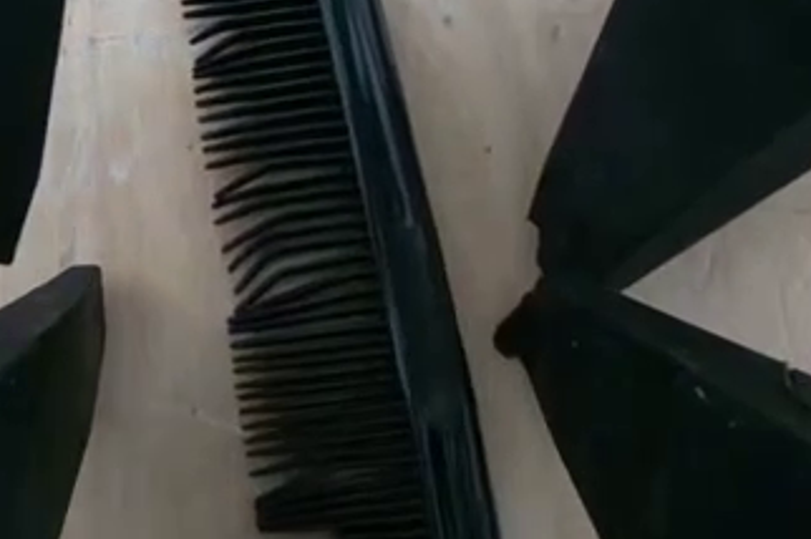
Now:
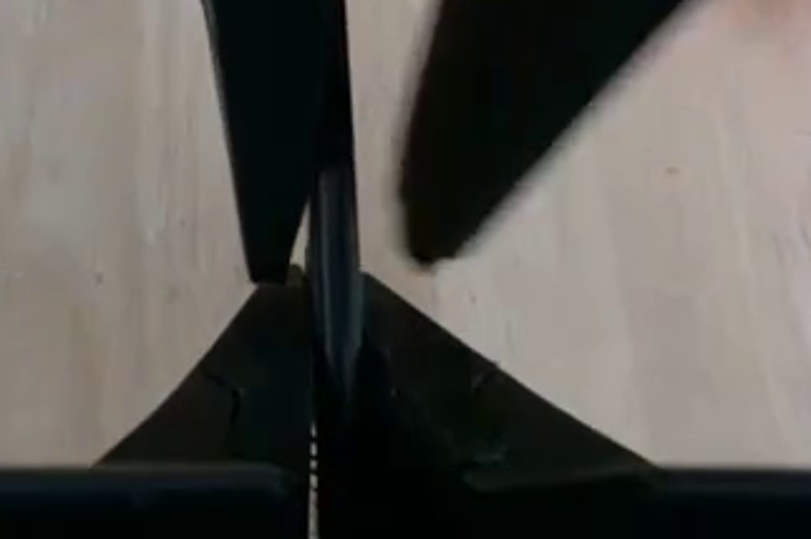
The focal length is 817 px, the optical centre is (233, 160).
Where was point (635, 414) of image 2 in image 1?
out of view
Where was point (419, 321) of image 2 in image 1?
on the gripper
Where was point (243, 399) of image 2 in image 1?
on the gripper
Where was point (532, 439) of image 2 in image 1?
on the gripper
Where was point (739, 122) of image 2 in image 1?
out of view
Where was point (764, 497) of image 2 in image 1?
on the gripper
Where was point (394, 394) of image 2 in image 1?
on the gripper
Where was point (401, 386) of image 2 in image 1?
on the gripper
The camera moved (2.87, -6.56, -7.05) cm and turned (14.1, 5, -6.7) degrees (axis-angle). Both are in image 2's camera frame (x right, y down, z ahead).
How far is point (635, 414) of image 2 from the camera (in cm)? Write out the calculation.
Match in image 1: out of view, so can't triangulate
Estimated depth ≈ 17.8 cm
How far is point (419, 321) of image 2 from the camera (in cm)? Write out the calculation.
Match in image 1: it moves with the camera, so can't triangulate
Estimated depth ≈ 8.7 cm
